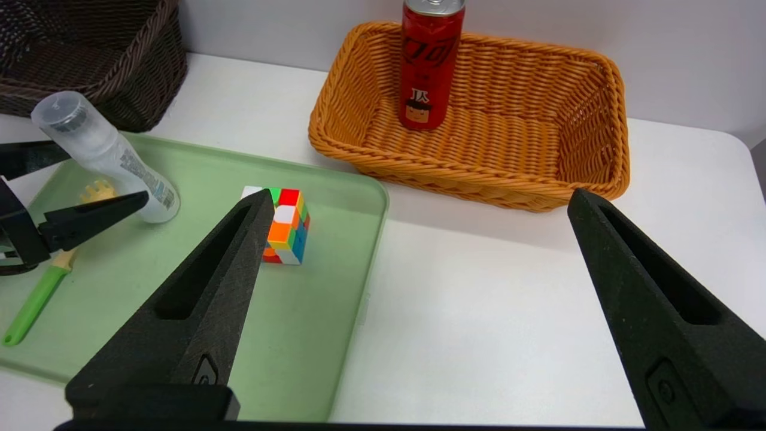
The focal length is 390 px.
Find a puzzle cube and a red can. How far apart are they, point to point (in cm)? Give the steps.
Puzzle cube: at (285, 247), depth: about 35.4 cm
Red can: at (432, 23), depth: about 34.2 cm
Offset in the image plane: about 23.9 cm
Depth offset = 35.4 - 34.2 = 1.2 cm
Distance = sqrt(offset in the image plane^2 + depth offset^2) = sqrt(23.9^2 + 1.2^2) = 23.9 cm
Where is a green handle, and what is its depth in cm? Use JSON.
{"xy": [54, 274], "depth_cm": 37.5}
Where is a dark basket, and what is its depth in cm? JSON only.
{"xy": [91, 46], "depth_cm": 54.6}
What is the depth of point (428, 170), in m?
0.344
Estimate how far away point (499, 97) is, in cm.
46.4
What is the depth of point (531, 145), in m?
0.451
